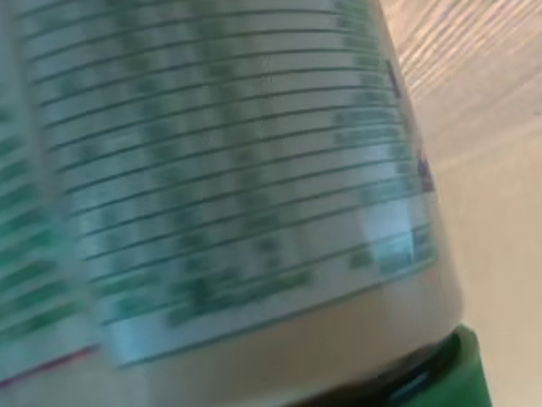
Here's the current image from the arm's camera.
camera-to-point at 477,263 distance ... 78.1 cm.
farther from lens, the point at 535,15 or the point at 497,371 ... The point at 497,371.
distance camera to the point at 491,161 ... 66.8 cm.
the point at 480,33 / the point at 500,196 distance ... 53.8 cm.
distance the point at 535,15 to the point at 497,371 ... 75.0 cm.
